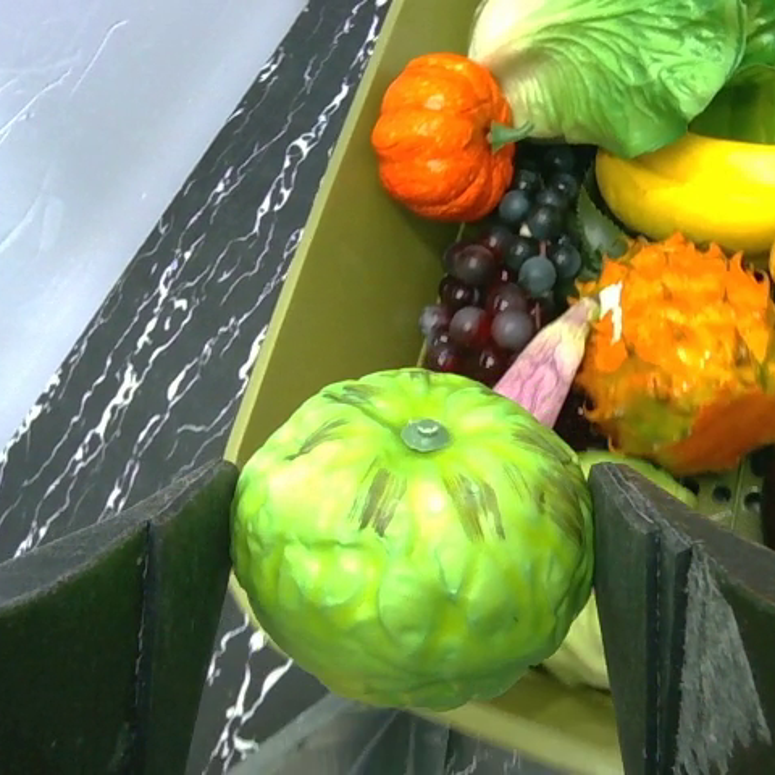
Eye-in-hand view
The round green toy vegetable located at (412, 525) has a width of 6 centimetres.
